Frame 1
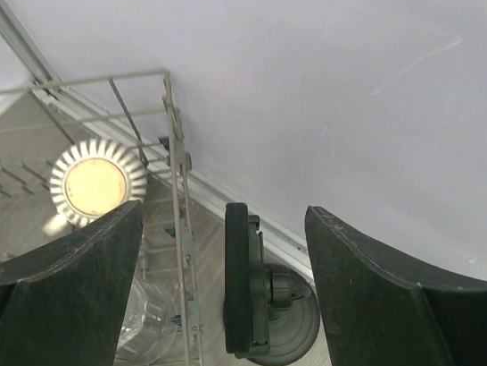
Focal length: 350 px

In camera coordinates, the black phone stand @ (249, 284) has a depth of 7 inches.
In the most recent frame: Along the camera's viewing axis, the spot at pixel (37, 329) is 3 inches out.
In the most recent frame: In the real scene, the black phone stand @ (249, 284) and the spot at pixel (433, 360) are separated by 5 inches, point to point.
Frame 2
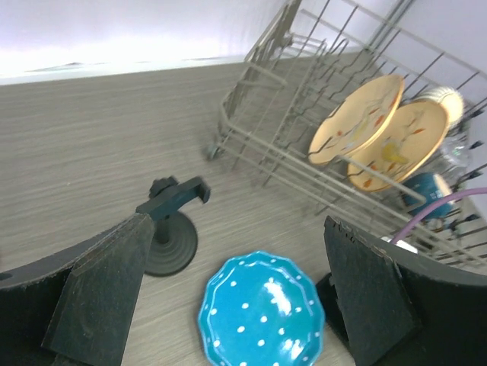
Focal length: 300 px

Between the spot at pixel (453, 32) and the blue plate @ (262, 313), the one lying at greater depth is the spot at pixel (453, 32).
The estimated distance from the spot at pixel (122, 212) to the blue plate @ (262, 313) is 11 inches.
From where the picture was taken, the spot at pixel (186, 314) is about 18 inches away.
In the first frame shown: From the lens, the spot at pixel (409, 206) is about 12 inches away.
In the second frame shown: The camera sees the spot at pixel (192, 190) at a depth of 12 inches.
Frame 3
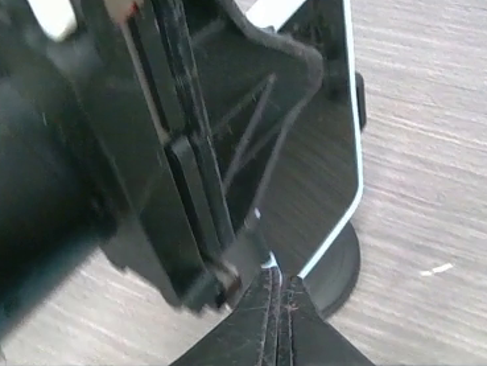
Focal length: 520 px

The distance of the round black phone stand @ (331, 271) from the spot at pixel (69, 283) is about 8 inches.
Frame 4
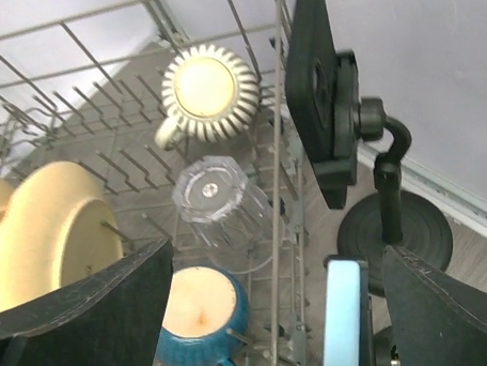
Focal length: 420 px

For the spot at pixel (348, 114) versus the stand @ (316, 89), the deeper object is the spot at pixel (348, 114).
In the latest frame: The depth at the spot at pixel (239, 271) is 16 inches.
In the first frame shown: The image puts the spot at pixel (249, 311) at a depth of 7 inches.
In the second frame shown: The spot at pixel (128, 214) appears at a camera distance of 19 inches.
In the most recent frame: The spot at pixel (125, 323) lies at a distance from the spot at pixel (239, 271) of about 12 inches.
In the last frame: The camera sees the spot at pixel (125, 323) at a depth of 4 inches.
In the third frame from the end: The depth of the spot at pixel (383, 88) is 21 inches.
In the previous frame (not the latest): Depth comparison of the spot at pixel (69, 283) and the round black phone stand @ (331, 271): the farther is the spot at pixel (69, 283).
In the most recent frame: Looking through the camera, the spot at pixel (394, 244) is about 15 inches away.
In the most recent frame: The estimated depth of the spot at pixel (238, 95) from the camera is 17 inches.
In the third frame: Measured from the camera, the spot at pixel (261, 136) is 6 inches away.
